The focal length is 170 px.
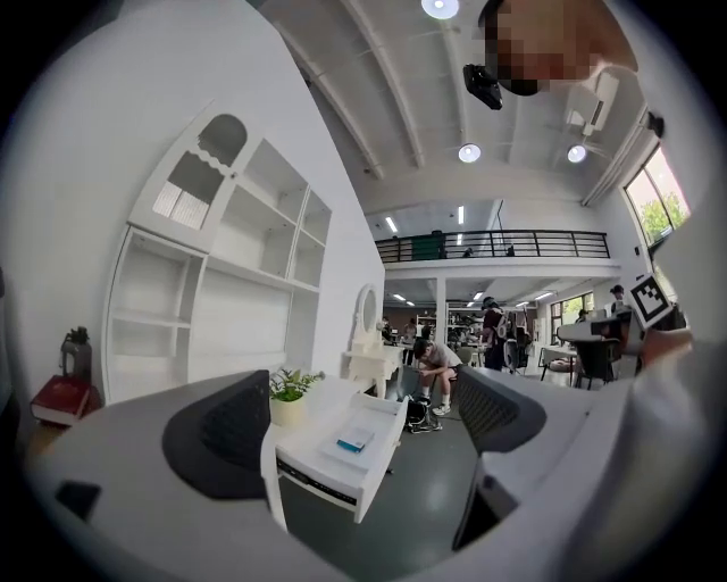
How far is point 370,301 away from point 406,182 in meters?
4.828

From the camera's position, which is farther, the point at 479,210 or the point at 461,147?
the point at 479,210

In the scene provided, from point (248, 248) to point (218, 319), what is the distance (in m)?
0.418

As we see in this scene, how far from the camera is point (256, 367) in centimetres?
84.3

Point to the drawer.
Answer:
(331, 479)

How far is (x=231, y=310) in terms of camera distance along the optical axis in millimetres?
764

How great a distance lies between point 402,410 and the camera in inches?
26.09

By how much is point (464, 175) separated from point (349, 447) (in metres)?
6.525

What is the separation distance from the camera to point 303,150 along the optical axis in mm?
1149

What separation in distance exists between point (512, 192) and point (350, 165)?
516.5 cm

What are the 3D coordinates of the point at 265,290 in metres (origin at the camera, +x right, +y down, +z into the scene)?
(-0.636, 0.013, 0.970)

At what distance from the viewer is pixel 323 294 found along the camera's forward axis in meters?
1.455

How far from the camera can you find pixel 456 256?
4637 millimetres

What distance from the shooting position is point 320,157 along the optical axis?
1366mm

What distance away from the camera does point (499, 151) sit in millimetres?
3633

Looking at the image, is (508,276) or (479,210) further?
(479,210)

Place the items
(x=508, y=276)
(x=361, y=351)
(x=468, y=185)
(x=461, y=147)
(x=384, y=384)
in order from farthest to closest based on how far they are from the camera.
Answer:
(x=468, y=185), (x=508, y=276), (x=461, y=147), (x=361, y=351), (x=384, y=384)

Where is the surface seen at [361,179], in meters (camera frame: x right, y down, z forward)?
(-0.213, -3.818, 5.387)
